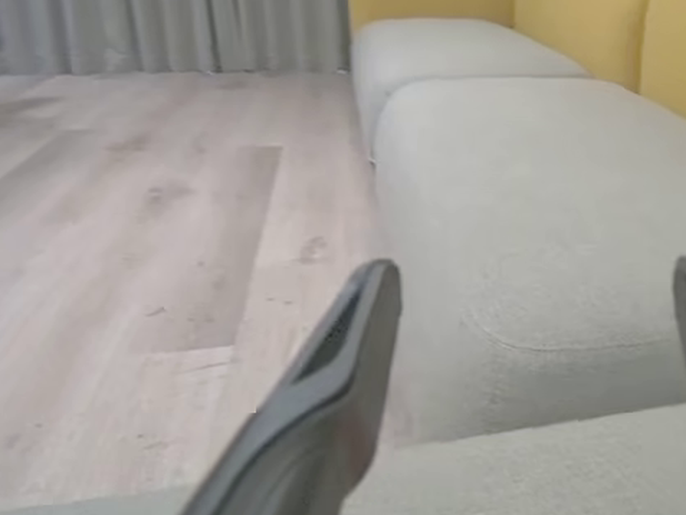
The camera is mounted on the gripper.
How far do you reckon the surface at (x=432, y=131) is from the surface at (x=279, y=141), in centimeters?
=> ~129.4 cm
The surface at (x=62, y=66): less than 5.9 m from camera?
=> Yes
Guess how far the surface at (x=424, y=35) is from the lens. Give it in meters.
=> Approximately 2.121 m.
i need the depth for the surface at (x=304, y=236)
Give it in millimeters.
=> I'd estimate 1648 mm.
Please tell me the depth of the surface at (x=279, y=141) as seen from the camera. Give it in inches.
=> That's 93.5 in.
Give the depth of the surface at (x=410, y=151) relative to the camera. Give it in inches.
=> Somewhere near 43.5 in.
